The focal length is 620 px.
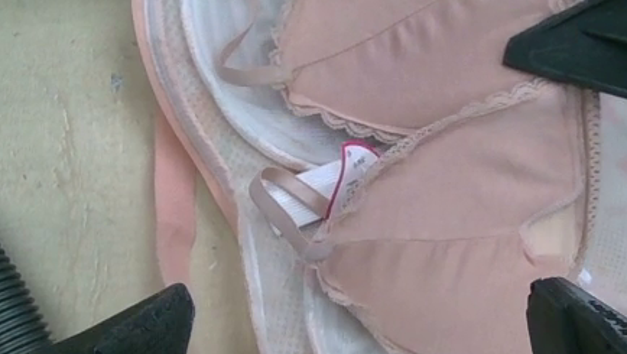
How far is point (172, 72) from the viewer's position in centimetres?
27.3

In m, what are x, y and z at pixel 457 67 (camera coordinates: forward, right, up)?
(0.278, 0.066, 0.050)

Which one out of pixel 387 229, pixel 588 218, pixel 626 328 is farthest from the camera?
pixel 588 218

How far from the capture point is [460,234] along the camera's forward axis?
0.268 m

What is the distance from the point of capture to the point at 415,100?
28.5cm

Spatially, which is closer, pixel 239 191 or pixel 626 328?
pixel 626 328

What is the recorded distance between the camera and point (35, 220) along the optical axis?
26.5 cm

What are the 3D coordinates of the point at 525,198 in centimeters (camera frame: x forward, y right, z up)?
(27.1, 9.6, -1.0)

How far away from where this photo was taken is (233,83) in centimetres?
29.1

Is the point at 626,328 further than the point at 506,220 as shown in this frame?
No

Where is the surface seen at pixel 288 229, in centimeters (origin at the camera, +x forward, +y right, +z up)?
(26.8, -1.0, -2.2)

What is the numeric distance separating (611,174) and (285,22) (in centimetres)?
23.5

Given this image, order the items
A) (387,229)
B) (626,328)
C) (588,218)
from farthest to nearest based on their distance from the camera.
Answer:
(588,218) > (387,229) > (626,328)

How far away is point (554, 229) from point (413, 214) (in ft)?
0.231

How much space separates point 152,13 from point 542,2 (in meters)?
0.168

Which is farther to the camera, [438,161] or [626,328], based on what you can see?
[438,161]

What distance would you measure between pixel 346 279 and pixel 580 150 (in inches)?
4.81

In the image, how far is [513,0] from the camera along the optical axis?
0.267m

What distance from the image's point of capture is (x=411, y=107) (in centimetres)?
28.6

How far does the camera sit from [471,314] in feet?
0.891

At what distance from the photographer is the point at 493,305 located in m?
0.273

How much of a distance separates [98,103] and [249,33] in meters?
0.076

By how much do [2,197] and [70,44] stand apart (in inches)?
2.90
